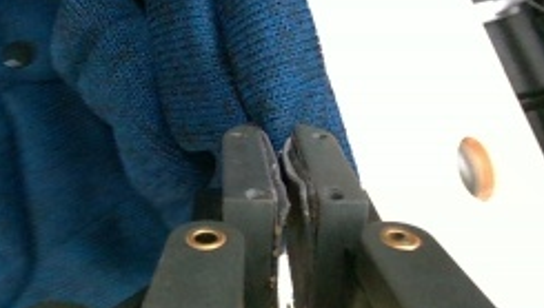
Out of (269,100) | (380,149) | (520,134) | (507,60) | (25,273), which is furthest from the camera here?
(507,60)

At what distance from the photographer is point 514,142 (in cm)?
39.5

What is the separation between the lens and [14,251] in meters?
0.182

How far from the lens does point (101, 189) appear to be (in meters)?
0.206

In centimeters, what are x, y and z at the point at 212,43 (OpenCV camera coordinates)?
(-1.7, -3.1, 13.4)

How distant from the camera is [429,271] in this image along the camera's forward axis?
6.7cm

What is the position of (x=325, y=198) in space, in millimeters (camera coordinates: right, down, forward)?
(8, 7, 79)

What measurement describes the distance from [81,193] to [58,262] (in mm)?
29

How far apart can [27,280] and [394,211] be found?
0.211m

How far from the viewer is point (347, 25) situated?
1.058ft

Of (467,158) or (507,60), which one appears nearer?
(467,158)

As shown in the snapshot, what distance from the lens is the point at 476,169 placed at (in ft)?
1.197

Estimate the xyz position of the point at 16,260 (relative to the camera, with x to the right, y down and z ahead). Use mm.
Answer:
(-99, 41, 181)

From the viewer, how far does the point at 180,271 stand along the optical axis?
2.55 inches

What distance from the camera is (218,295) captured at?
0.199 feet

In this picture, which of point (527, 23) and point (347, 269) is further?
point (527, 23)

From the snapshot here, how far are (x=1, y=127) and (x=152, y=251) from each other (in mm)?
82

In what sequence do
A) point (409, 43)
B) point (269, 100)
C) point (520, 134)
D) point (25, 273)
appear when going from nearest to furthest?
point (269, 100), point (25, 273), point (409, 43), point (520, 134)

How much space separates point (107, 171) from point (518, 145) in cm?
32.7

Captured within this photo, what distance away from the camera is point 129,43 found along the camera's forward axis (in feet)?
0.492

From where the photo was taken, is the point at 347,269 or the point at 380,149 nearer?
the point at 347,269

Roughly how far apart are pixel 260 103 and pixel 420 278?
73 mm

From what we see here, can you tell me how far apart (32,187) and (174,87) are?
0.298 ft
